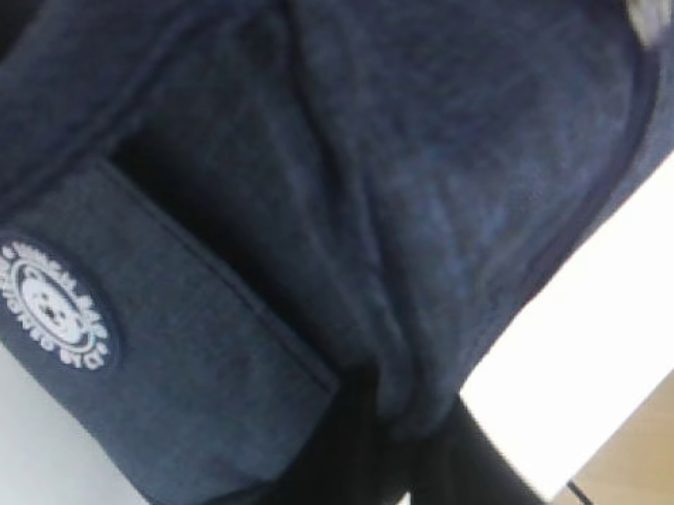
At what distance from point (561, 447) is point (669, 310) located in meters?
0.10

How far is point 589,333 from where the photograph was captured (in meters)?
0.33

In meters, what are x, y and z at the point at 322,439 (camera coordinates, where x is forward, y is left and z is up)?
(0.094, 0.002, -0.025)

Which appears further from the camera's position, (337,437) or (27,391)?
(27,391)

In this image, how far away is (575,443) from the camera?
0.32 m

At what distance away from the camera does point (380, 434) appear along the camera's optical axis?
0.10 metres

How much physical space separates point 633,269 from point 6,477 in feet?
0.95

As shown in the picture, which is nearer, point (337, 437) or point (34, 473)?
point (337, 437)

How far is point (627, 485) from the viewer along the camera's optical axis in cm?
119.6

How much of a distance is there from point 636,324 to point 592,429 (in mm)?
60

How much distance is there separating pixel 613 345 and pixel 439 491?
283mm

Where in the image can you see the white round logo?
(55,306)

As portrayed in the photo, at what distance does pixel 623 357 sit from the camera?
1.108 feet

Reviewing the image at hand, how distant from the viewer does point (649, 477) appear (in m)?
1.22

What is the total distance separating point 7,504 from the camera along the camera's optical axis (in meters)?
0.24

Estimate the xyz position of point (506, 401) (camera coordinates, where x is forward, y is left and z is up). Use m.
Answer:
(0.310, -0.076, -0.067)

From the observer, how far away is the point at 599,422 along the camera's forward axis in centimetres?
32.5
